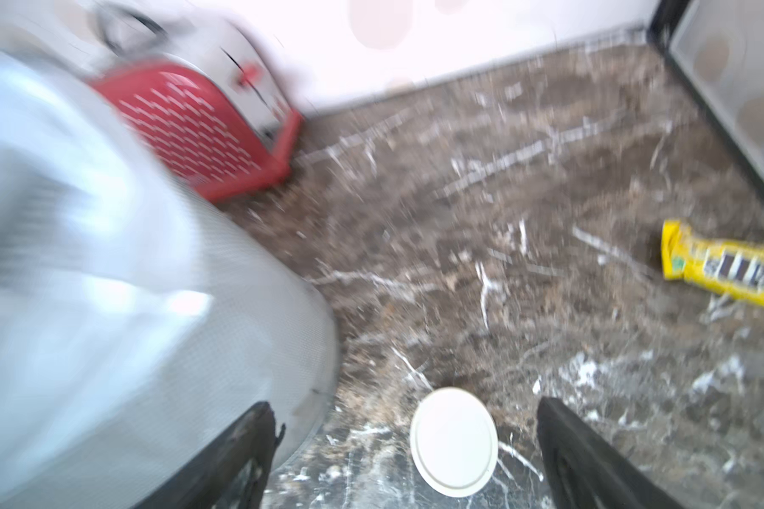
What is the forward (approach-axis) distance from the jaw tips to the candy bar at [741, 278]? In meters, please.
0.157 meters
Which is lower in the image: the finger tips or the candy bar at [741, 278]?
the finger tips
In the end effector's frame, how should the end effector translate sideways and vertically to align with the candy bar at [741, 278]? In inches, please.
right: 11.7 inches / down: 1.7 inches
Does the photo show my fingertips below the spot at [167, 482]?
no
